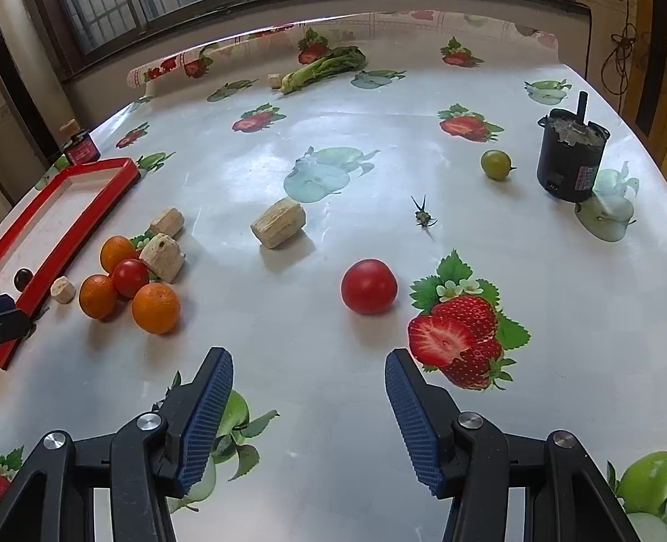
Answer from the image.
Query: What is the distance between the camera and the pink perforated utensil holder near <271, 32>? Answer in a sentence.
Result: I don't see a pink perforated utensil holder.
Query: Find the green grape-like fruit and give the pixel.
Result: <495, 164>
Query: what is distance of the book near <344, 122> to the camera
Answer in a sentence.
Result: I can't spot any book.
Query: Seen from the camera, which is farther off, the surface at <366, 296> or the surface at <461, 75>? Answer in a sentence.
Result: Seen from the camera, of the surface at <366, 296> and the surface at <461, 75> the further one is the surface at <461, 75>.
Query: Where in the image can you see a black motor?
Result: <570, 162>
